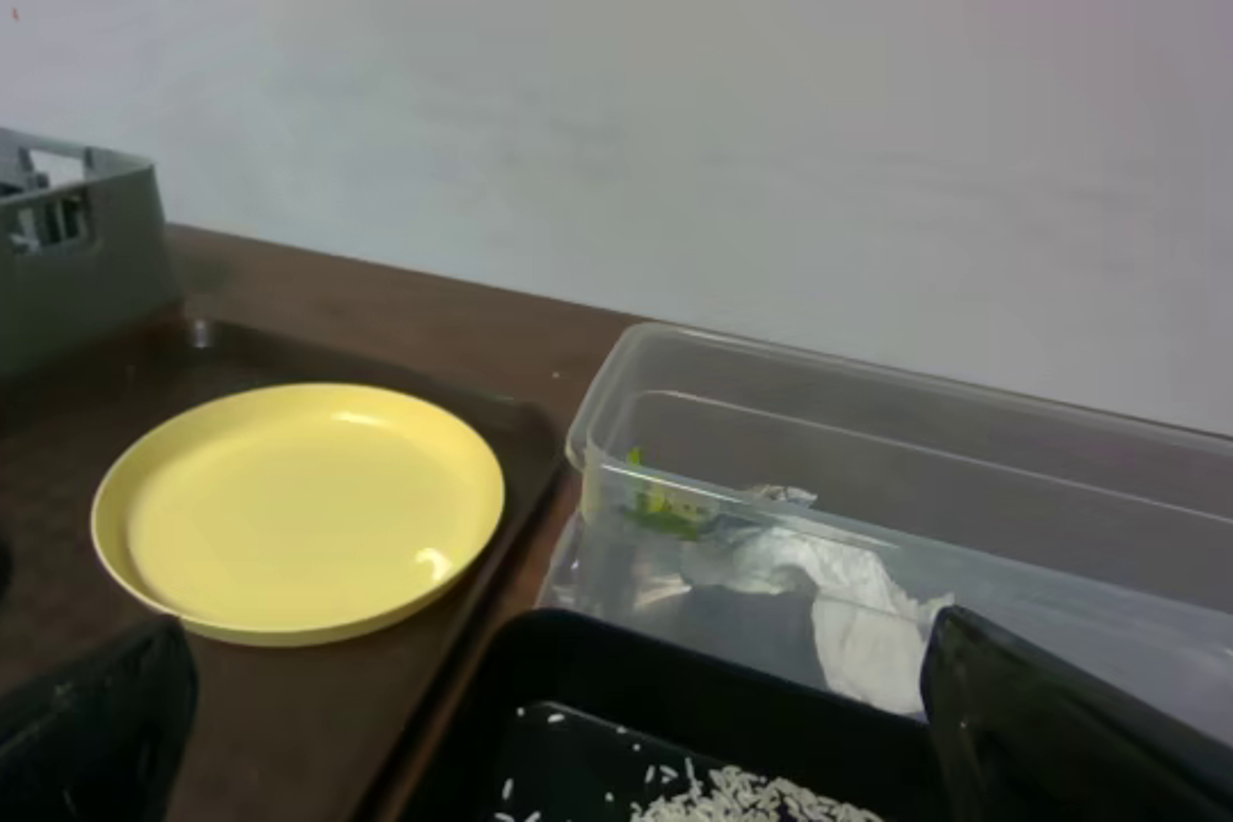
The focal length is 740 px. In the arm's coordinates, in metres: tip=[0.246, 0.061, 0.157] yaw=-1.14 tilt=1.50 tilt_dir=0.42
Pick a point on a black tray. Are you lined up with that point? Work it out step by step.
Black tray: at (658, 706)
Going straight down, the gripper lands: below the image
Gap right in the image ≈ 0.053 m
Gap up in the image ≈ 0.118 m
Image right, in the arm's axes = (cos(yaw), sin(yaw)) = (cos(-1.14), sin(-1.14)) = (0.418, -0.909)
Image up, in the arm's axes = (-sin(yaw), cos(yaw)) = (0.909, 0.418)
Move = gap right × image right + gap up × image up = 0.053 × (0.418, -0.909) + 0.118 × (0.909, 0.418) = (0.129, 0.001) m
Goal = tip + move = (0.246, 0.061) + (0.129, 0.001) = (0.375, 0.062) m
Length of the move = √(0.129² + 0.001²) = 0.129 m
Lined up (within 0.02 m)? 0.129 ≥ 0.02, so no
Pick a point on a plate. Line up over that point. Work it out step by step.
Plate: at (300, 510)
Going straight down, the gripper lands: below the image
Gap right in the image ≈ -0.109 m
Gap up in the image ≈ 0.226 m
Image right, in the arm's axes = (cos(yaw), sin(yaw)) = (cos(-1.14), sin(-1.14)) = (0.418, -0.909)
Image up, in the arm's axes = (-sin(yaw), cos(yaw)) = (0.909, 0.418)
Move = gap right × image right + gap up × image up = -0.109 × (0.418, -0.909) + 0.226 × (0.909, 0.418) = (0.160, 0.194) m
Goal = tip + move = (0.246, 0.061) + (0.160, 0.194) = (0.406, 0.255) m
Length of the move = √(0.160² + 0.194²) = 0.251 m
Lined up before moving (within 0.02 m)? 0.251 ≥ 0.02, so no
